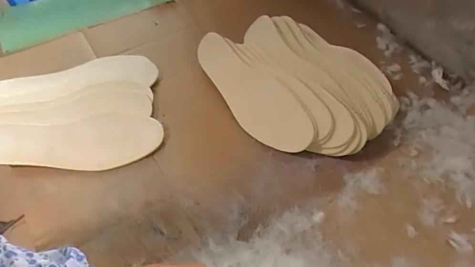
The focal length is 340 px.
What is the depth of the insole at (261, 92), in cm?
55.5
